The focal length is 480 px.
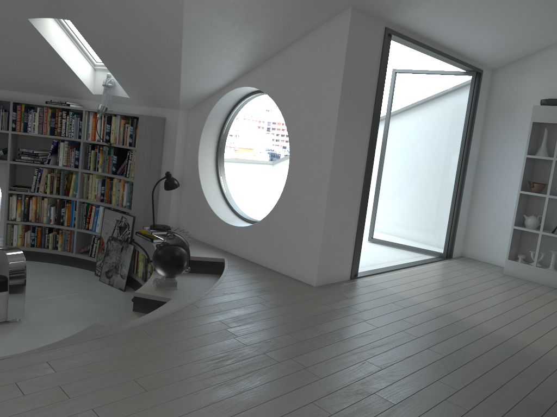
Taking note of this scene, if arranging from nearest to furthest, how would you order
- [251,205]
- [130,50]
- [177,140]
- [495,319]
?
[495,319]
[130,50]
[177,140]
[251,205]

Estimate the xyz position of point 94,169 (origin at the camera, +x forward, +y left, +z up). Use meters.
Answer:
(6.12, 2.34, 0.32)

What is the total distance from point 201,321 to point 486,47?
4.37 metres

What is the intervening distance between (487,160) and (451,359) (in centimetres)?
380

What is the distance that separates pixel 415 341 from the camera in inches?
132

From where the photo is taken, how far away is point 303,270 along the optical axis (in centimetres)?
443

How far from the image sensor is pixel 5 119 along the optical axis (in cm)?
604

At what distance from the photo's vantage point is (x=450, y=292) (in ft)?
15.3

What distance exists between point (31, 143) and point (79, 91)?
97 centimetres

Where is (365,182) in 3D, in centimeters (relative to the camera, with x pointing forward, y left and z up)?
(460, -83, 11)

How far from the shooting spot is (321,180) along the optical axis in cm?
428

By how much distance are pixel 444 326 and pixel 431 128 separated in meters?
24.7

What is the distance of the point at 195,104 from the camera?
5573 mm

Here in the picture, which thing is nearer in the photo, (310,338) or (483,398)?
(483,398)

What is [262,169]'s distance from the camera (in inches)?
963

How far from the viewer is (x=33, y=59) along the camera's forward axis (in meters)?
5.75

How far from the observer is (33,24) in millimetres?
5230

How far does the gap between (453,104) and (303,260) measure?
80.7 ft

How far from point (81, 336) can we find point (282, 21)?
9.81ft

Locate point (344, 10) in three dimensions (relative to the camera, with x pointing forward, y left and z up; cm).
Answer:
(410, -56, 156)

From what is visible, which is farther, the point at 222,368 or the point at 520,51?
the point at 520,51

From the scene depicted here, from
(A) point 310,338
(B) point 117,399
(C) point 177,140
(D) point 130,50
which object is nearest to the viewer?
(B) point 117,399
